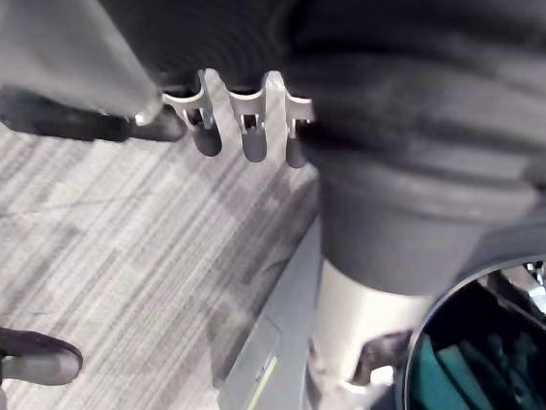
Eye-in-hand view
Relative to the camera, the spot at [477, 359] sits at a depth of 12.2 in.
Of the spot at [151, 41] and the spot at [71, 219], the one farther from the camera is the spot at [71, 219].
The depth of the spot at [407, 374] is 12.2 in.
The spot at [67, 256] has a depth from the camera of 19.3 in.
Looking at the spot at [163, 307] and the spot at [518, 72], what sits nearer the lens is the spot at [518, 72].
distance from the spot at [67, 256] to the spot at [477, 359] is roughly 23.3 in
